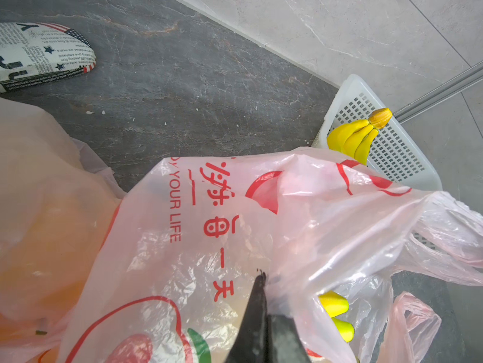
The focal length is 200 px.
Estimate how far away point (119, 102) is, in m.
0.280
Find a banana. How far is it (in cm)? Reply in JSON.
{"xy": [362, 153], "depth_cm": 41.2}
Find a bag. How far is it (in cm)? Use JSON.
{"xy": [48, 204], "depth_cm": 12.4}
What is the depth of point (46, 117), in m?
0.166
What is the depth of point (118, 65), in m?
0.295
